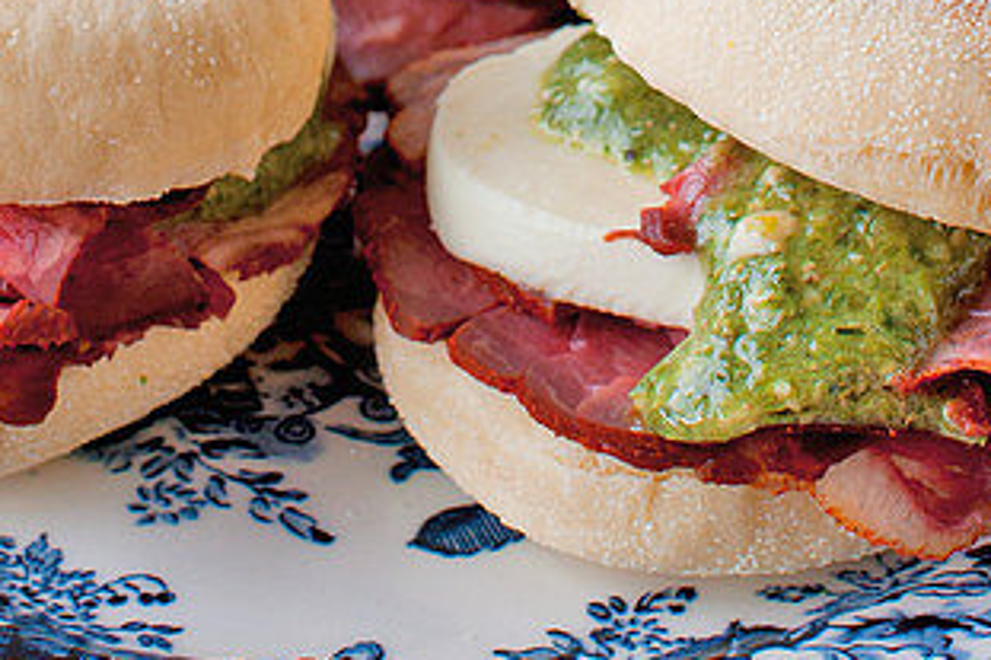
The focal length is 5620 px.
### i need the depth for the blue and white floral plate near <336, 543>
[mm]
about 626 millimetres

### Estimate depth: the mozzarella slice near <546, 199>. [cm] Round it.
about 63 centimetres

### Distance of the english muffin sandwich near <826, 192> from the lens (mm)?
about 618 millimetres

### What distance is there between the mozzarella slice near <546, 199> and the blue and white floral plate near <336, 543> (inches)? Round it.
about 2 inches

